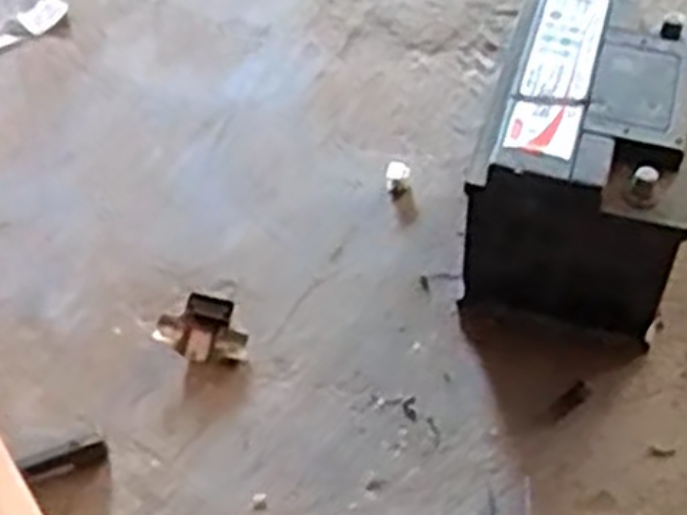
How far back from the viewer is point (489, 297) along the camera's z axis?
2.819 feet

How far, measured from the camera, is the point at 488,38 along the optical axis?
1.086 meters

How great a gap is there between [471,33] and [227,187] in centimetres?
32.3

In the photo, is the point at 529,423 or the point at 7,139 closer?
the point at 529,423

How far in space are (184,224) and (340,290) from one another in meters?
0.163

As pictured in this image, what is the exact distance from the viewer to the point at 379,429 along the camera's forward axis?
80.9 centimetres

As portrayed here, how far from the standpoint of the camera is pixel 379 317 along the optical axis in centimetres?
87.4

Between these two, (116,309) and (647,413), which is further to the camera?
(116,309)

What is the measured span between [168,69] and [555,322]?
1.604 ft

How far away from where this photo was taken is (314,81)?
1071 millimetres

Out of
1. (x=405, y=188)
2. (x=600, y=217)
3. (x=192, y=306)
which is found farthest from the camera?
(x=405, y=188)

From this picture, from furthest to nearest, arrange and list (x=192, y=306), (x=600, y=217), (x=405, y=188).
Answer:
1. (x=405, y=188)
2. (x=192, y=306)
3. (x=600, y=217)

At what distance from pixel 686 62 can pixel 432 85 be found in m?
0.322

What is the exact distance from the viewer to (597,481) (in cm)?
76.5

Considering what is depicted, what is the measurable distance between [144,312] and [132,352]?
0.040 metres

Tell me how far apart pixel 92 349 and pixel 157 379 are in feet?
0.205

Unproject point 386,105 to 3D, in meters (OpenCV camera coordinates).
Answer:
(0.043, -0.151, 1.019)

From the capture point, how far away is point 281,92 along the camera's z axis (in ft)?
3.472

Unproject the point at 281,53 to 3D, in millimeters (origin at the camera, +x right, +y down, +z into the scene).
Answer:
(-64, -216, 1102)

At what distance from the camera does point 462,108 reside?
1.019 meters

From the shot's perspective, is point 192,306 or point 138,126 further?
point 138,126

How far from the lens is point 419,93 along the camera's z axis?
1.040 meters

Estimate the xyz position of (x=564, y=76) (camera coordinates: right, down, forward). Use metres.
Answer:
(0.172, -0.142, 0.784)
